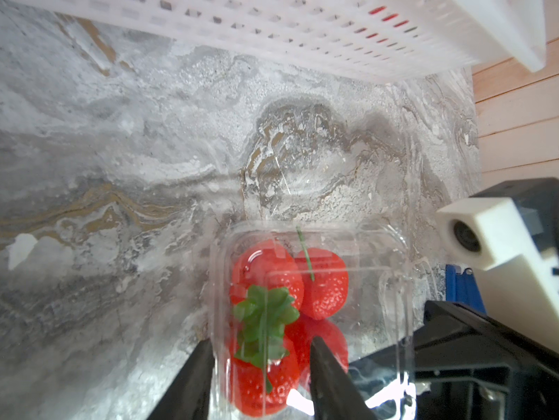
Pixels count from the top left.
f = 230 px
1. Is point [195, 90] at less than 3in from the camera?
No
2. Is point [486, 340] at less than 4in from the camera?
No
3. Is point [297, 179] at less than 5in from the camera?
No
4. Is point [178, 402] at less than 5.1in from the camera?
Yes
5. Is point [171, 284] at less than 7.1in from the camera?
Yes
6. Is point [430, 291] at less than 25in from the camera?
Yes
